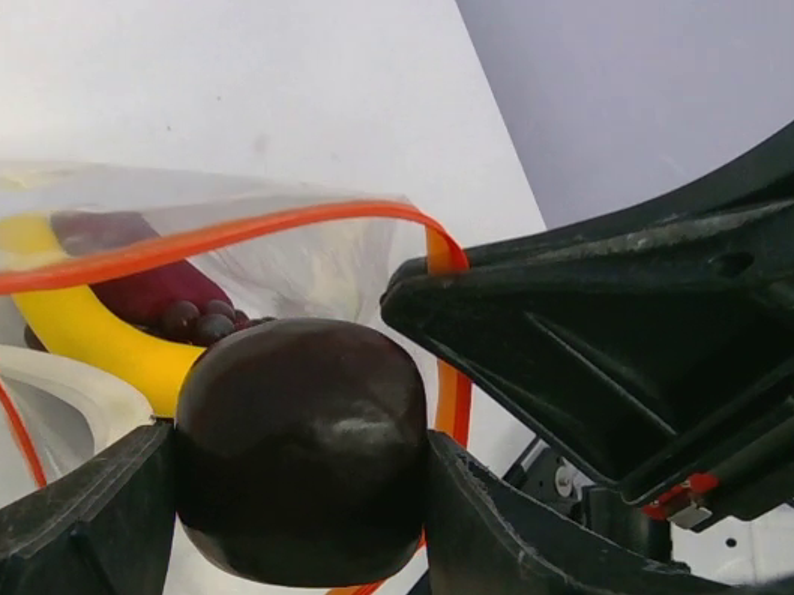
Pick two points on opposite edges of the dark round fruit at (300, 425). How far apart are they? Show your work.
Physical size: about 5.5 cm
Edges: (300, 319), (300, 586)
Size in pixels = 586 - 319 = 267 px
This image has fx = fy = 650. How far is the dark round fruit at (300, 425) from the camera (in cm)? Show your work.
Depth = focal length * physical size / size in pixels = 650 * 5.5 / 267 = 13.4 cm
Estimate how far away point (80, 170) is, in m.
0.38
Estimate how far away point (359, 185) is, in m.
0.53
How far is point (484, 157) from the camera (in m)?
0.65
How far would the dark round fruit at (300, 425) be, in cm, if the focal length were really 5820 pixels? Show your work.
Depth = focal length * physical size / size in pixels = 5820 * 5.5 / 267 = 119.9 cm
